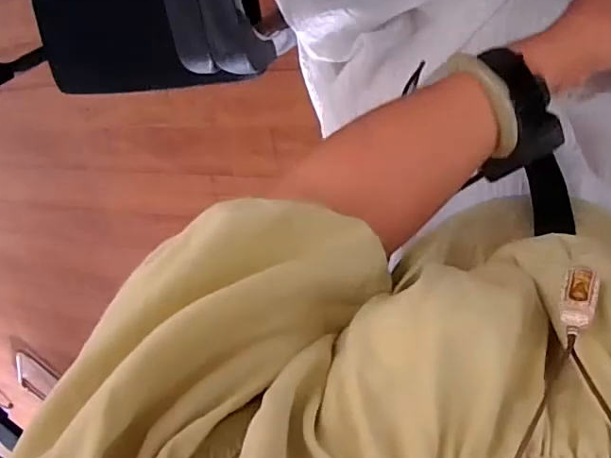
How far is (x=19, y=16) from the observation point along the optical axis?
5.050ft

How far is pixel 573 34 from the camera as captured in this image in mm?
342

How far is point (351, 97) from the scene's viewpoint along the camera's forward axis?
30.10 inches

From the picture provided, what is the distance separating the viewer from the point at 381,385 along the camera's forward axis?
18.7 centimetres

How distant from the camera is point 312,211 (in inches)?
10.67

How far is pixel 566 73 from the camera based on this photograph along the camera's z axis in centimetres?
34.6
